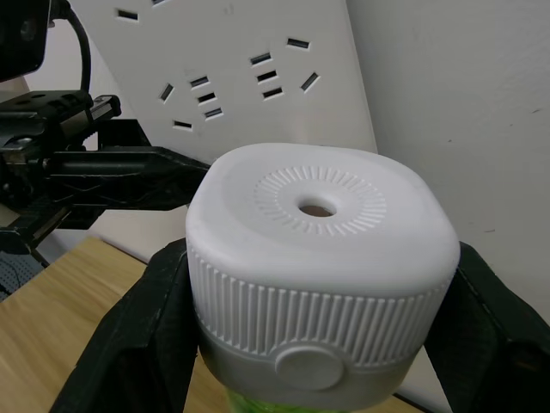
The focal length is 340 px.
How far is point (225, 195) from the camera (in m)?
0.074
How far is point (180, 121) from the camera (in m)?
0.136
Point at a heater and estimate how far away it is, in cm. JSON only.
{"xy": [318, 266], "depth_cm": 5.9}
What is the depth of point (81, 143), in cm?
15.5
